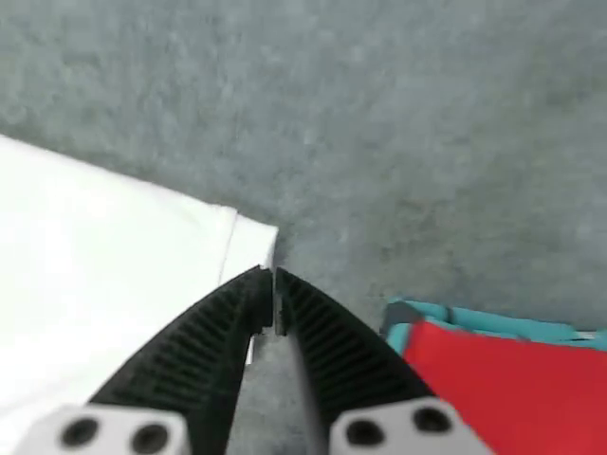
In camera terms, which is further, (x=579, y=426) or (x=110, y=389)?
(x=579, y=426)

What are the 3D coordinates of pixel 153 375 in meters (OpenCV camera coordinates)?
(-0.029, 0.031, 0.088)

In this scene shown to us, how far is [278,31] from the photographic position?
0.19 m

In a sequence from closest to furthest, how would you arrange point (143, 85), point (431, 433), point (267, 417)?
point (431, 433) < point (143, 85) < point (267, 417)

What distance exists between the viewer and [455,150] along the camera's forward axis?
20.6cm

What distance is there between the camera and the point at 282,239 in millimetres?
196

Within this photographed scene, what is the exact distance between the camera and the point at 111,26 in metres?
0.17

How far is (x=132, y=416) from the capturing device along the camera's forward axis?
0.07m

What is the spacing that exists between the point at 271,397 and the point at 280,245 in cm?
7.2

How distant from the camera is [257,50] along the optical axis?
0.610ft

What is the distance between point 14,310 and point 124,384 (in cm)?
12.7

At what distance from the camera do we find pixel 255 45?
0.18 metres

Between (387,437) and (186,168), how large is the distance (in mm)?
143

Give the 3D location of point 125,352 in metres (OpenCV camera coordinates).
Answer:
(-0.076, 0.057, 0.189)

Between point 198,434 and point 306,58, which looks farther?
point 306,58

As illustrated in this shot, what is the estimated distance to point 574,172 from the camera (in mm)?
219

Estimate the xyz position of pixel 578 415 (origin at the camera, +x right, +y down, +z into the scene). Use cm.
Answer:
(12.4, 8.6, 19.1)

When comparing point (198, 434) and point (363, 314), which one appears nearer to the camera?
point (198, 434)

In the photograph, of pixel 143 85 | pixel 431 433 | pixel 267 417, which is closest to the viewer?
pixel 431 433

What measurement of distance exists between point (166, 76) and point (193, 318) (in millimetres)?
117

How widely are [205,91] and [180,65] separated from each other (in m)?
0.01

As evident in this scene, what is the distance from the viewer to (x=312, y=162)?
0.639ft

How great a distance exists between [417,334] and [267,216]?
0.08 m
